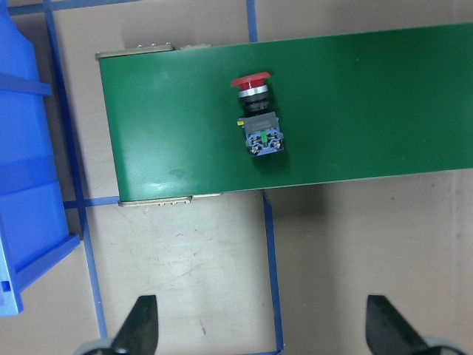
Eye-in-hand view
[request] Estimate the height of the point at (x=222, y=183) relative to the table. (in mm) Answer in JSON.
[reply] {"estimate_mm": 69}
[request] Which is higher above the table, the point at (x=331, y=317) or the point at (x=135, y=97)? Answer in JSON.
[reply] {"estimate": "point at (x=135, y=97)"}
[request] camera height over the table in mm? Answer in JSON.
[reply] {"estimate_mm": 433}
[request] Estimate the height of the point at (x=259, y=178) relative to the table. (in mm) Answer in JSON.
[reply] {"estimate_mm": 69}
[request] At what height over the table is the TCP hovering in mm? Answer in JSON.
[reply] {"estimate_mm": 284}
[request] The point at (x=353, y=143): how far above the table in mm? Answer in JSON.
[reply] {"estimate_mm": 68}
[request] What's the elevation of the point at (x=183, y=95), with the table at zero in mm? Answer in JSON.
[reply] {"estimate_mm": 68}
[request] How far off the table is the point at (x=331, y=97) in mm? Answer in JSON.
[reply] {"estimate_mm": 68}
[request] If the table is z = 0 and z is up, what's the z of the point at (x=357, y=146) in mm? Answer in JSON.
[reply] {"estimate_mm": 69}
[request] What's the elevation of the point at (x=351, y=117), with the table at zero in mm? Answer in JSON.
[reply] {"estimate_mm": 68}
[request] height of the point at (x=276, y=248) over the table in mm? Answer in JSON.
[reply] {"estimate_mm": 0}
